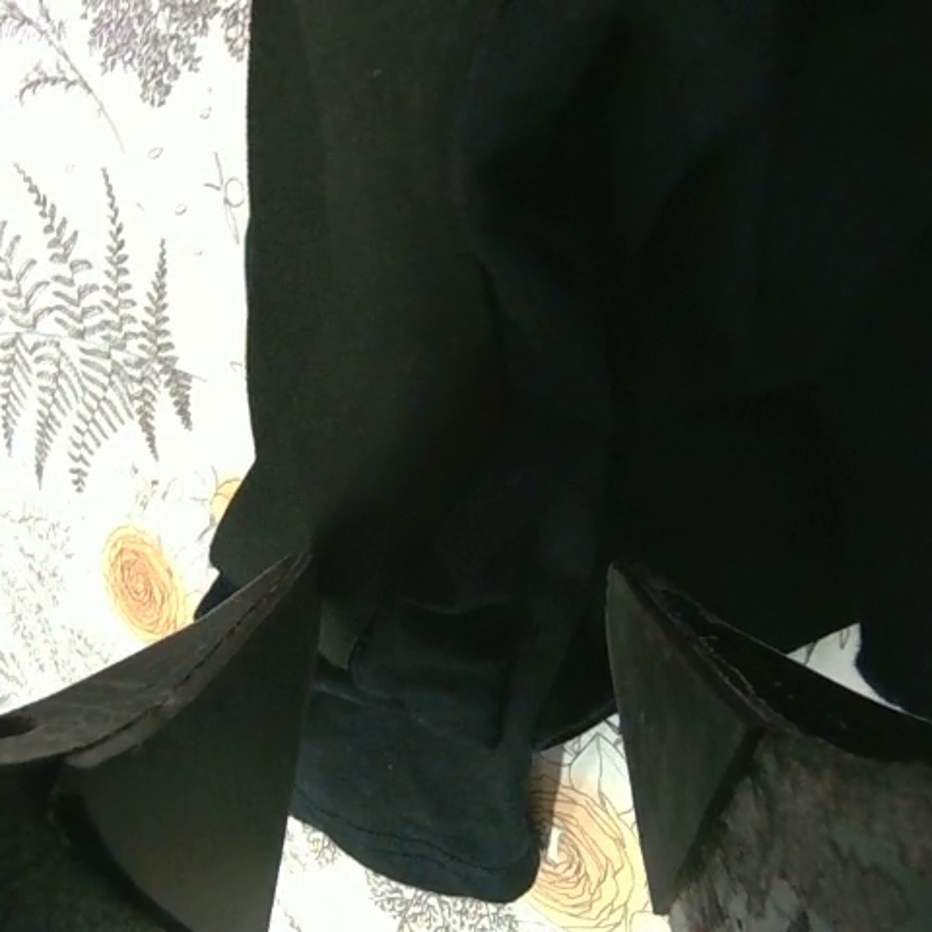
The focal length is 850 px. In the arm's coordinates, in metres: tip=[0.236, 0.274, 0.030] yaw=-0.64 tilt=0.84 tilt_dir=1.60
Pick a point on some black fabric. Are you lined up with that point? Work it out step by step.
Black fabric: at (740, 280)
Spot straight below the gripper: (461, 573)
Error right in the image ~ 0.045 m
Error up in the image ~ 0.051 m
Image right, in the arm's axes = (cos(yaw), sin(yaw)) = (cos(-0.64), sin(-0.64)) = (0.802, -0.597)
Image up, in the arm's axes = (-sin(yaw), cos(yaw)) = (0.597, 0.802)
Move = error right * image right + error up * image up = 0.045 * (0.802, -0.597) + 0.051 * (0.597, 0.802) = (0.067, 0.014) m
Goal = tip + move = (0.236, 0.274) + (0.067, 0.014) = (0.303, 0.288) m
Length of the move = sqrt(0.067**2 + 0.014**2) = 0.068 m
Lined up (within 0.02 m)? 0.068 >= 0.02, so no
